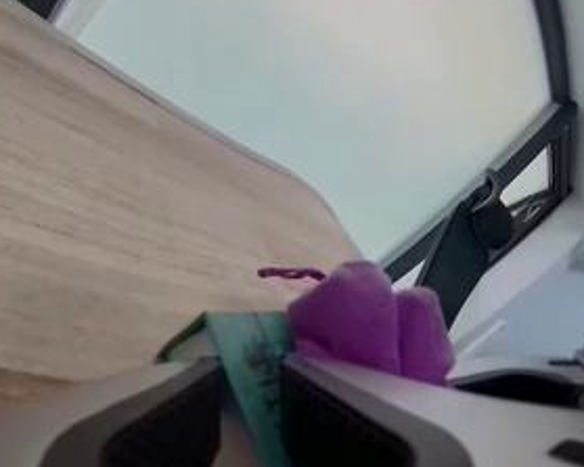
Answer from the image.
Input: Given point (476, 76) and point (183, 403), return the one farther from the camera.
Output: point (476, 76)
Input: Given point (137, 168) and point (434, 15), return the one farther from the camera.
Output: point (434, 15)
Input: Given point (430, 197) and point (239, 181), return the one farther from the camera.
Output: point (430, 197)
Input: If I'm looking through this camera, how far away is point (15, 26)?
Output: approximately 18 centimeters
